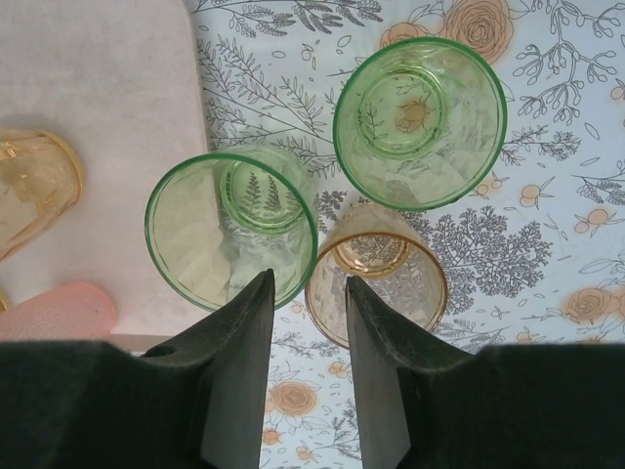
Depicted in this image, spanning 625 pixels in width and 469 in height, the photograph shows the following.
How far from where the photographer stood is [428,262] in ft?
0.645

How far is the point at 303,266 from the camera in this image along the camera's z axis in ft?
0.618

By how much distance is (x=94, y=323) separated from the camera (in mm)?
281

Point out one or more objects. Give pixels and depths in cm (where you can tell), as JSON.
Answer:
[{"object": "green glass", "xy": [195, 234]}, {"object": "amber-rimmed glass", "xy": [391, 264]}, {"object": "floral worktop", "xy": [547, 254], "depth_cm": 26.2}, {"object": "amber glass", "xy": [29, 191]}, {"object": "pink glass", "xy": [54, 311]}]

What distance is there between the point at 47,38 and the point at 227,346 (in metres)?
0.261

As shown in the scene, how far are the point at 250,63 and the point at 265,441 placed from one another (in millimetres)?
324

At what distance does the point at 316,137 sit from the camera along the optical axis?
24.7cm

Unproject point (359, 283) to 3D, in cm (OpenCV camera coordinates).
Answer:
(1.5, 1.7, 13.1)

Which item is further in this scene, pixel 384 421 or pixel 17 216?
pixel 17 216

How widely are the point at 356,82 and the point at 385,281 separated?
0.156 metres

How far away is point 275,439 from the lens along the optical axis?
1.168ft

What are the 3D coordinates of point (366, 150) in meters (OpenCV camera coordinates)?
(0.032, -0.050, 0.234)

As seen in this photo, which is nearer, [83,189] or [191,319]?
[83,189]

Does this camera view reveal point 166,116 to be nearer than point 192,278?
No

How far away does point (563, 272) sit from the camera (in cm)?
26.5

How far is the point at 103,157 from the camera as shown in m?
0.263

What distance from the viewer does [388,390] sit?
0.207 feet
